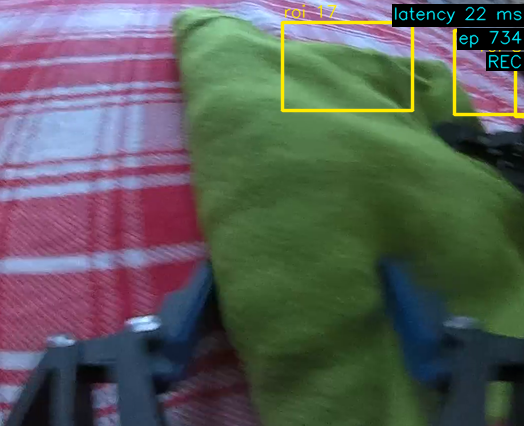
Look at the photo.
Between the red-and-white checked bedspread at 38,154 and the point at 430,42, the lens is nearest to the red-and-white checked bedspread at 38,154.
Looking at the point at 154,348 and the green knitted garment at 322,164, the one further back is the green knitted garment at 322,164.
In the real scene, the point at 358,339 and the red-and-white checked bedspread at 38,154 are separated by 177 mm, point to point.
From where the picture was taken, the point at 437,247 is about 112 mm away.
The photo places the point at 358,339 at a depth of 93 mm.
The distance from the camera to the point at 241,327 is 97 mm.
